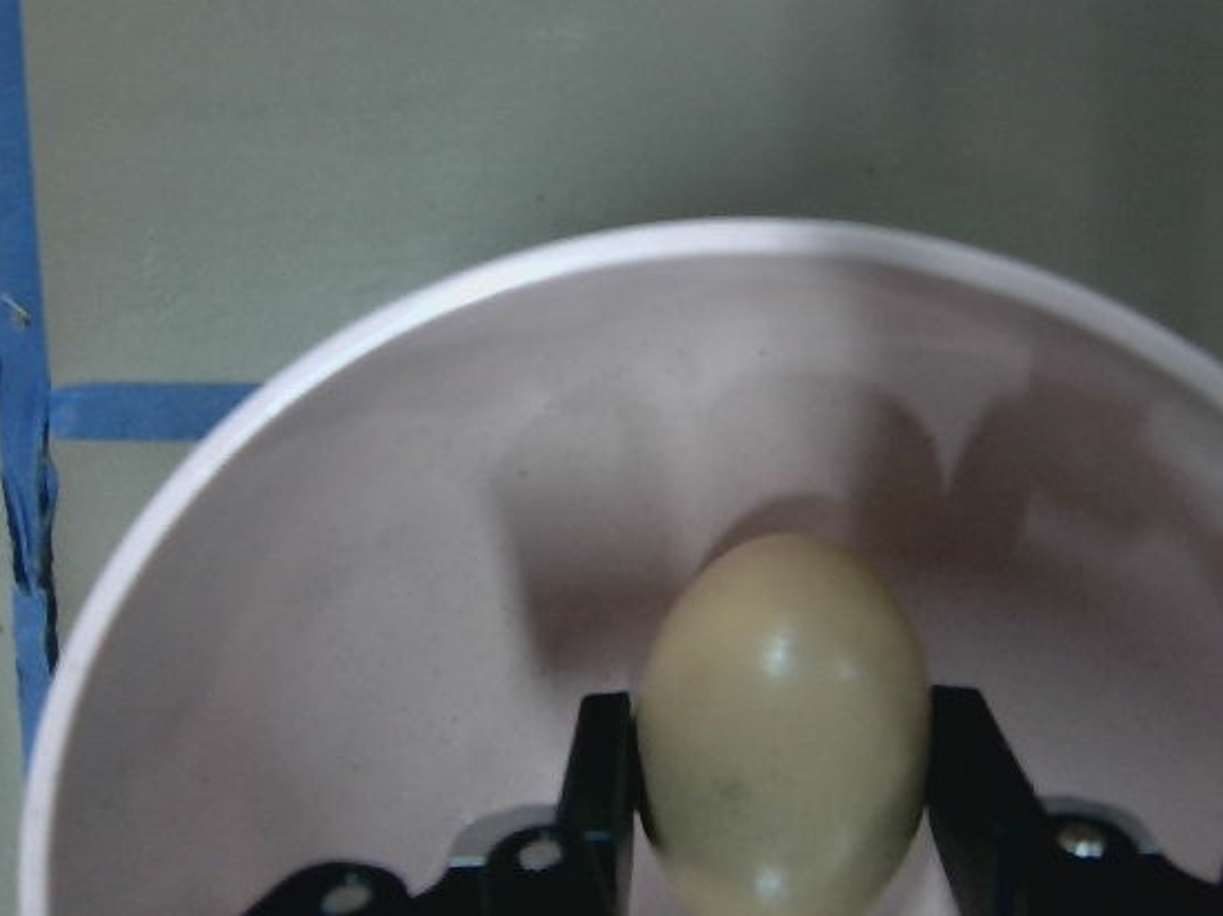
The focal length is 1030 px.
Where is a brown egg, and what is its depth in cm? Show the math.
Pixel: (783, 705)
Endpoints: (639, 724), (928, 724)
Span in pixels = 928 - 639 = 289 px
Physical span ≈ 4.0 cm
Depth = focal length · physical span / span in pixels = 1030 · 4.0 / 289 = 14.3 cm
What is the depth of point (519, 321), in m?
0.144
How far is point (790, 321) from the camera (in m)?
0.152
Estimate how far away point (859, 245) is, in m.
0.139
